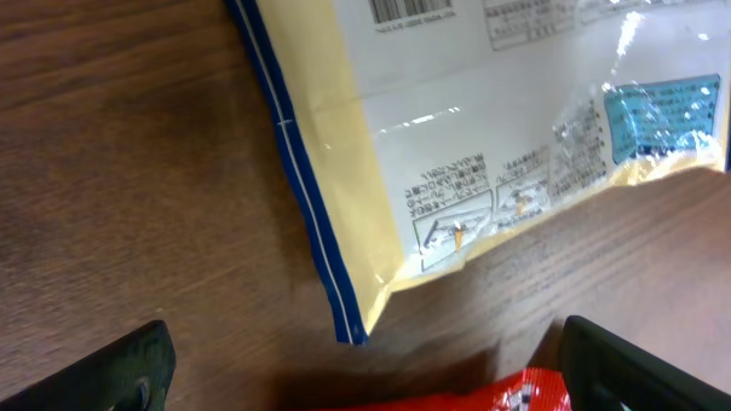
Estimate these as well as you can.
Question: Camera-to-surface at 130,167 range in cm? Answer in JSON.
Answer: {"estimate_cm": 11.8}

Question: Give the depth of the surface at 384,399 relative to the camera. Report lengths in cm. Answer in JSON.
Answer: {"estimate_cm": 17.9}

Question: Can you tell how far the surface at 523,349 is from the camera in cm? Answer in JSON.
Answer: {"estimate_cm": 21.3}

Question: how far is the surface at 329,225 from the surface at 380,265 in real life
Report lengths in cm. Answer in JSON.
Answer: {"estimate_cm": 2.1}

Question: How far away does the surface at 29,174 sit from the point where this was shot in cm? Answer in JSON.
Answer: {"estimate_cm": 10.9}

Question: What depth does the camera see the surface at 184,329 at in cm? Answer in JSON.
Answer: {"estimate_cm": 13.5}

Question: Does the gap between the lens and the surface at 380,265 exceed 7 cm? Answer in JSON.
Answer: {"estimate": true}

